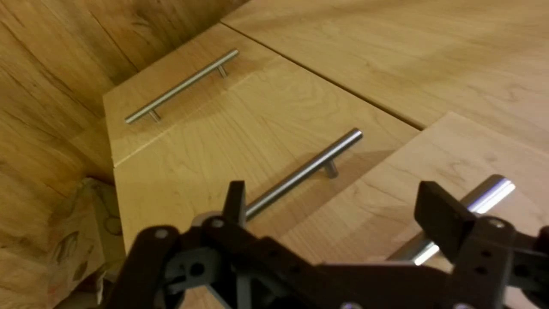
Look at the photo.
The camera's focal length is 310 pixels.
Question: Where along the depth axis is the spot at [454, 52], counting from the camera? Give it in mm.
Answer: about 390 millimetres

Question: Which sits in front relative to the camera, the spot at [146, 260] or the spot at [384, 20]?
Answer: the spot at [146, 260]

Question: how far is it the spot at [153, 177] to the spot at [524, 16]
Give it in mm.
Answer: about 522 millimetres

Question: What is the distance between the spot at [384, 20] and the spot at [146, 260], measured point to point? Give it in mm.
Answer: about 514 millimetres

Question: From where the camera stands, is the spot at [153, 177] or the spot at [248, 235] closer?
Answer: the spot at [248, 235]

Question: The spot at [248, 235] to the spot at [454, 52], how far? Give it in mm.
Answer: about 397 millimetres

